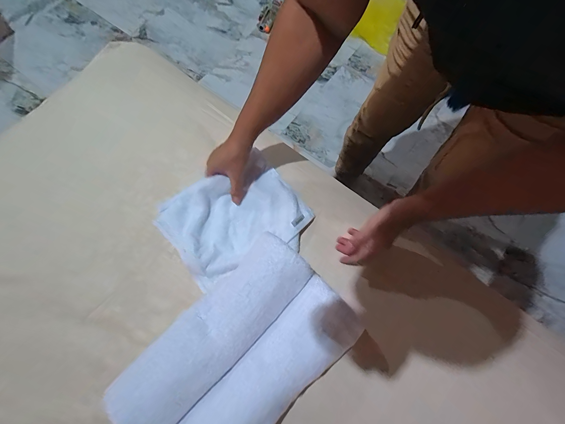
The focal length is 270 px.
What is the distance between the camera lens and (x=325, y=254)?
1.806 feet

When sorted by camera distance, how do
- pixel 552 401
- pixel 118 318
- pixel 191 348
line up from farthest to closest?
pixel 552 401, pixel 118 318, pixel 191 348

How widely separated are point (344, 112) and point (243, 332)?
1.074 metres

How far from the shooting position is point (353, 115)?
1201 mm

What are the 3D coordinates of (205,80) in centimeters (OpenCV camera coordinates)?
(-35.9, -61.6, 124.6)

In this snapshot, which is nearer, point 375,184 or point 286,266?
point 286,266

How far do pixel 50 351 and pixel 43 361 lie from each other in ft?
0.055

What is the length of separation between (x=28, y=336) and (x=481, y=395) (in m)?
1.308

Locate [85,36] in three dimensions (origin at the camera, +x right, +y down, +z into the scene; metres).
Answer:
(-0.948, -0.847, 1.283)

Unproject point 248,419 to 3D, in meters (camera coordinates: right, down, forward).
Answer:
(-0.044, 0.273, 0.351)

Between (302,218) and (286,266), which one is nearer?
(286,266)

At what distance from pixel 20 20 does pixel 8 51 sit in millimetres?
210

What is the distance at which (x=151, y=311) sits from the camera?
1.585ft

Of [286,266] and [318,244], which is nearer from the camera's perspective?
[286,266]

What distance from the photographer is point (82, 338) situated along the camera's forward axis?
465 millimetres

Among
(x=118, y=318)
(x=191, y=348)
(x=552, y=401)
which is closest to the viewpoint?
(x=191, y=348)

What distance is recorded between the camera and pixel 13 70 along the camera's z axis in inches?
47.86

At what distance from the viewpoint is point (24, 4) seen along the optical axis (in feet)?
4.503

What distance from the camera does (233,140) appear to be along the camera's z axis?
46.4 cm

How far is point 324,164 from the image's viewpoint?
3.618 feet

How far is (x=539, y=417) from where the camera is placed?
785mm

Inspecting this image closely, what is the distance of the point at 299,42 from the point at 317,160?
0.749 m

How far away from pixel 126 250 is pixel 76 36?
1.424 m
